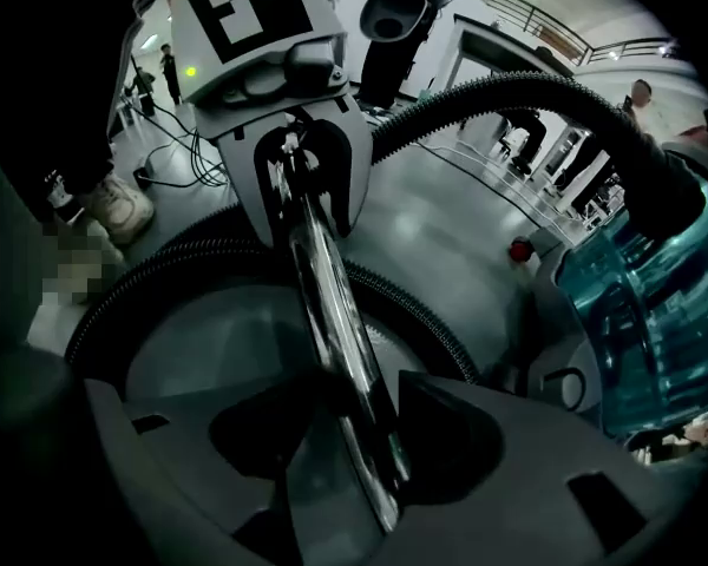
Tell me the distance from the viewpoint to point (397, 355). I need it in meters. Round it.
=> 0.19 m
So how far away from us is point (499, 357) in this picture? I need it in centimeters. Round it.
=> 21 cm
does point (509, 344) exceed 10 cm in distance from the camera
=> Yes
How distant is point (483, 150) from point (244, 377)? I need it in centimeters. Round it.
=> 143 cm
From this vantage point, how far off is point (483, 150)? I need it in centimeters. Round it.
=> 80 cm
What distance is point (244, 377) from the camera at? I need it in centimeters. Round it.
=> 16 cm
